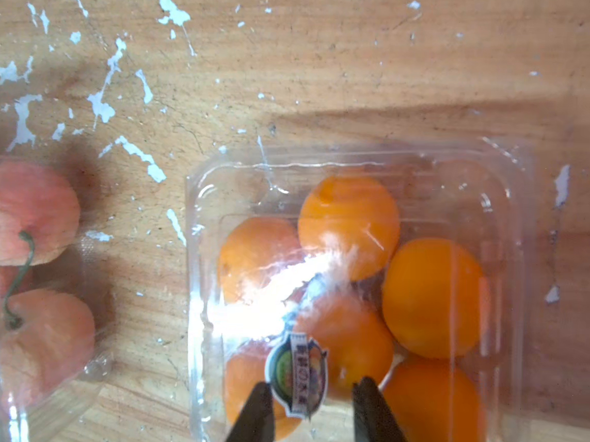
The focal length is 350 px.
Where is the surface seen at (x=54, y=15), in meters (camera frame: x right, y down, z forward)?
(-0.121, -0.097, 0.177)

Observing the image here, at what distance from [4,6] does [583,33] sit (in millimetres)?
267

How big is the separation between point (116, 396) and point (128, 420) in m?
0.01

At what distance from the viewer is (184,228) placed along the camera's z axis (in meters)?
0.16

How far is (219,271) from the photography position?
5.30 inches

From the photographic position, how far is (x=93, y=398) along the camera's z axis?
0.19 metres

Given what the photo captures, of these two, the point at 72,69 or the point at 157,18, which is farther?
the point at 72,69

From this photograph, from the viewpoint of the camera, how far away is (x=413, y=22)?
0.12m

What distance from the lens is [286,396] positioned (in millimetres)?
96

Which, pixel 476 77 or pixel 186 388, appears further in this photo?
pixel 186 388

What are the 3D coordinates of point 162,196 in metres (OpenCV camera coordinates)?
(-0.061, -0.011, 0.165)

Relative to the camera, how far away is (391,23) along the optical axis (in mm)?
123

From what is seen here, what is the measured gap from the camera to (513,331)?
11.9cm

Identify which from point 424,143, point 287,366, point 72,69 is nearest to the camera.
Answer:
point 287,366

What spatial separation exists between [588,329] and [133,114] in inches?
7.84

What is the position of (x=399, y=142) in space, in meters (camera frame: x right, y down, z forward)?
(0.039, -0.028, 0.126)

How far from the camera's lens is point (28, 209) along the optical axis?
150 mm

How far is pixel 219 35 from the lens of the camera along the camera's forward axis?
147 millimetres

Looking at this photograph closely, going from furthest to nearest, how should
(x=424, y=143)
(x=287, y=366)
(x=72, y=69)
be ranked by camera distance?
(x=72, y=69) > (x=424, y=143) > (x=287, y=366)

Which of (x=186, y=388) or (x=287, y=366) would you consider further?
(x=186, y=388)

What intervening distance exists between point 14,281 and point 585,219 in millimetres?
223

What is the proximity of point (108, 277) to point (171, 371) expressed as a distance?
5.4 cm
